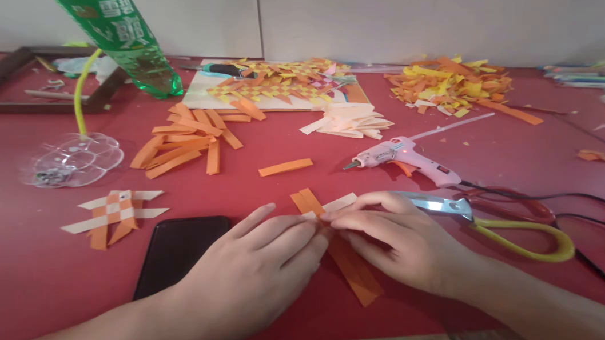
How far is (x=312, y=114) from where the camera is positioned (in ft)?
0.996

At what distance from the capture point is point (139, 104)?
0.275 meters

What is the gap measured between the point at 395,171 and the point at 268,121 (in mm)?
217

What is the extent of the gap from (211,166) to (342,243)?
0.197 metres

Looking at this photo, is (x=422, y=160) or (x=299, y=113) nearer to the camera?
(x=422, y=160)

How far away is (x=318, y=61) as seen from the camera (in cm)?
37.0

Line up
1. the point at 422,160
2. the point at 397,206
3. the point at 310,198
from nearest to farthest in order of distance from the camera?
the point at 397,206
the point at 310,198
the point at 422,160

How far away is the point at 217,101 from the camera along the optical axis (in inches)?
11.34

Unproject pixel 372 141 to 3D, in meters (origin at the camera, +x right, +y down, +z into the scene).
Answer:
(0.109, -0.062, 0.290)

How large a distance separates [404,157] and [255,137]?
215 mm

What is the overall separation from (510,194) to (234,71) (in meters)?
0.517

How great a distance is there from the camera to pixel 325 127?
28.4cm

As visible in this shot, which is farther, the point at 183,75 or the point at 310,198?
the point at 183,75

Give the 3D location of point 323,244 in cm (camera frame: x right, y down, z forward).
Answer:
(1.8, 9.0, 17.9)

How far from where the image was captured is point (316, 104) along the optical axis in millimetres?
309

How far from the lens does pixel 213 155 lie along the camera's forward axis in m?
0.238

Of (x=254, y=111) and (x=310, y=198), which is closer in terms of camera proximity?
(x=310, y=198)

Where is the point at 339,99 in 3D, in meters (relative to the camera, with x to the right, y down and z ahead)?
(0.070, -0.180, 0.329)

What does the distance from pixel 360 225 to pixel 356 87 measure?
34.8cm

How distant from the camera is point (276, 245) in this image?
15.5cm

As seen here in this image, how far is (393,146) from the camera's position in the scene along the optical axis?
25.8 cm

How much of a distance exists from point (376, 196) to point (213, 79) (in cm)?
38.4

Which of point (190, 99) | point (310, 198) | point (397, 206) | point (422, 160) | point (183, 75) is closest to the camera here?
point (397, 206)
